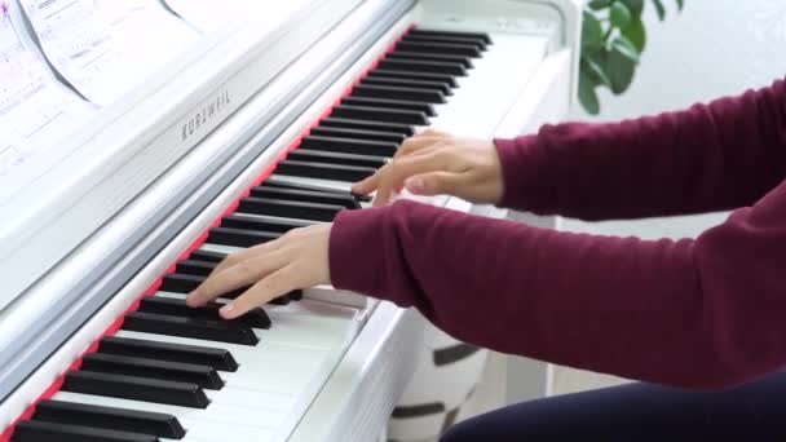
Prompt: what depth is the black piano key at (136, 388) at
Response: 1160 millimetres.

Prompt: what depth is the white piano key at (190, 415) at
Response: 1143 millimetres.

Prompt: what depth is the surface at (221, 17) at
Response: 1438 millimetres.

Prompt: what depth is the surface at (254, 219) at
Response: 1366 millimetres.

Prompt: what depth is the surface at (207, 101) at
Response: 1370 millimetres.

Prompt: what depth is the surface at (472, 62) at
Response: 1730 millimetres.

